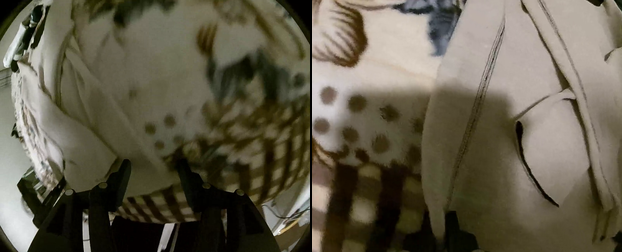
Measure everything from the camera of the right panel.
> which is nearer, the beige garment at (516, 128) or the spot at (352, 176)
the spot at (352, 176)
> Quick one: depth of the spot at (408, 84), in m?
0.10m
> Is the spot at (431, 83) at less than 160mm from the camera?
yes
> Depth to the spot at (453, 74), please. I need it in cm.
11cm
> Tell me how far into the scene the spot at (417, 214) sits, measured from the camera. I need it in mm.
99mm
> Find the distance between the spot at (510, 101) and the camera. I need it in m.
0.12m
